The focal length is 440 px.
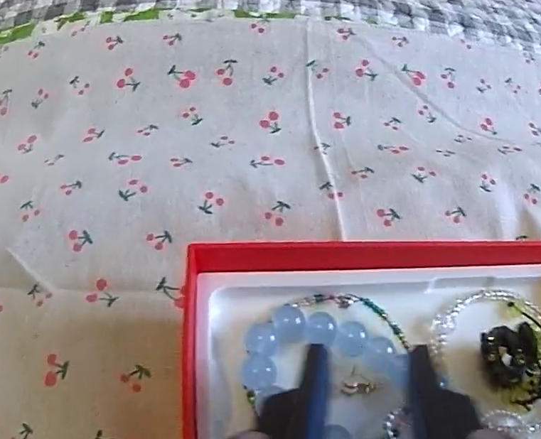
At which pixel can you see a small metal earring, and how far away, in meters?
[358,387], 0.137 meters

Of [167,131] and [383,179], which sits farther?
[167,131]

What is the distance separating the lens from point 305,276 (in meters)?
0.157

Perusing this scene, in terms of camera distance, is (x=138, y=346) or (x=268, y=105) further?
(x=268, y=105)

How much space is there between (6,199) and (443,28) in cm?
33.5

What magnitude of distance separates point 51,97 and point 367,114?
21.1cm

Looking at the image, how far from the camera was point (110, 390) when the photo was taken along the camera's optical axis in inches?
6.24

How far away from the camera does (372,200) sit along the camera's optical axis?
0.224m

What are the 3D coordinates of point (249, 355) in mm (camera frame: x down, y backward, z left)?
(43, -136, 8)

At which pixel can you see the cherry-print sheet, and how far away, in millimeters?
(314, 123), 271 millimeters

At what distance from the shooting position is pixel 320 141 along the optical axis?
26.0cm

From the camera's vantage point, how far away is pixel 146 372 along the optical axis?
16.9 cm

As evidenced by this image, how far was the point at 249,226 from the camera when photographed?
8.20 inches

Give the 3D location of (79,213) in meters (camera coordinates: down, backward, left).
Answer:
(-0.004, -0.202, 0.095)

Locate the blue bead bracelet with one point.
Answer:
(307,336)

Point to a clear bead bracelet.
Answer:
(456, 311)

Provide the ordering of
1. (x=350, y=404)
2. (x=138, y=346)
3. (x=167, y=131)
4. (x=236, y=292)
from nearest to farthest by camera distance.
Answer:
(x=350, y=404) < (x=236, y=292) < (x=138, y=346) < (x=167, y=131)

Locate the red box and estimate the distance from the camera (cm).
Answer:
(357, 252), 15.3 cm

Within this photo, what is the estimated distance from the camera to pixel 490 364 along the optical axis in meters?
0.133

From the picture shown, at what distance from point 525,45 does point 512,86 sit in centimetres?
7.3

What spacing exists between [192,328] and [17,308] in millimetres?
104

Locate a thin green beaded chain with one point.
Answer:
(378, 309)

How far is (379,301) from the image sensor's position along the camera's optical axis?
15.6 cm
